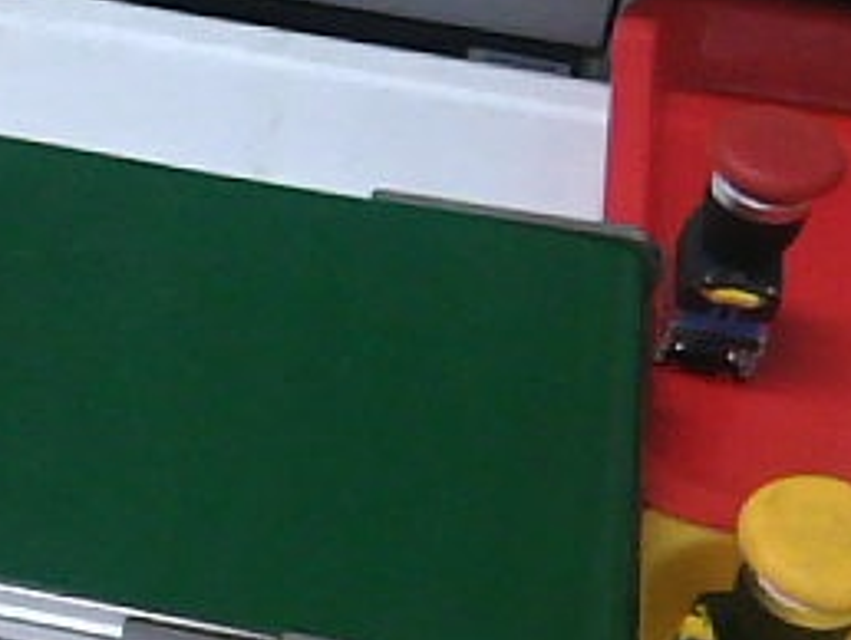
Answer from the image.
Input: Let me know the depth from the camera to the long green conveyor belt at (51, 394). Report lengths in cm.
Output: 39.0cm
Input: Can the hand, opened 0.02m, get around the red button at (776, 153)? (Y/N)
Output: N
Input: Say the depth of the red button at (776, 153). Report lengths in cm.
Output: 45.1cm
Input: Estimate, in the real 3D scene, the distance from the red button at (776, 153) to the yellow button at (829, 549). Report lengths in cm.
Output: 14.1cm
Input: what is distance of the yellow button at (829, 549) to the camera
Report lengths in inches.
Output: 14.2in
